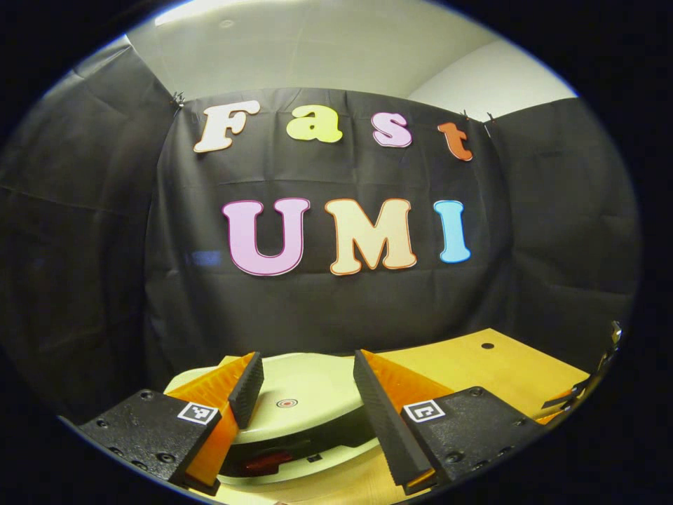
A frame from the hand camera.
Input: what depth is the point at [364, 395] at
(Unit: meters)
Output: 0.105 m
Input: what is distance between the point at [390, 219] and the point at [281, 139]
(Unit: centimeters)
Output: 52.0 cm
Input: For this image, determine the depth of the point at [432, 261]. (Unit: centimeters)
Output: 80.6 cm
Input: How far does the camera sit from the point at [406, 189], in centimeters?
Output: 80.0 cm
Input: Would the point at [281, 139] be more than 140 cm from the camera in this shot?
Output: nope
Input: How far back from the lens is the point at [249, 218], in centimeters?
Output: 69.2 cm
